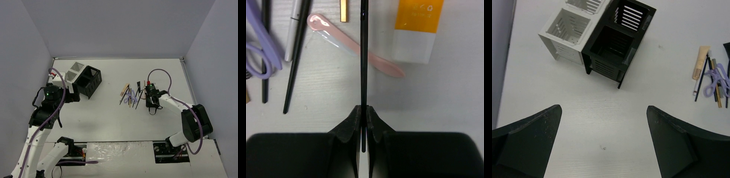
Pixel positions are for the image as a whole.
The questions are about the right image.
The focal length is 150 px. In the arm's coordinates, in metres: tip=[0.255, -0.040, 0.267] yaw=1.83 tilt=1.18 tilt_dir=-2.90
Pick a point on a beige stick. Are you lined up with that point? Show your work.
Beige stick: at (700, 61)
Where the gripper would land if it went straight down: (603, 124)
Error right in the image ≈ 0.295 m
Error up in the image ≈ 0.190 m
Image right, in the arm's axes = (cos(yaw), sin(yaw)) = (cos(1.83), sin(1.83)) = (-0.256, 0.967)
Image up, in the arm's axes = (-sin(yaw), cos(yaw)) = (-0.967, -0.256)
Move = error right * image right + error up * image up = 0.295 * (-0.256, 0.967) + 0.190 * (-0.967, -0.256) = (-0.259, 0.237) m
New position = tip + move = (0.255, -0.040) + (-0.259, 0.237) = (-0.004, 0.197) m
Distance to move = sqrt((-0.259)^2 + 0.237^2) = 0.351 m
Lined up (within 0.02 m)? 0.351 >= 0.02, so no
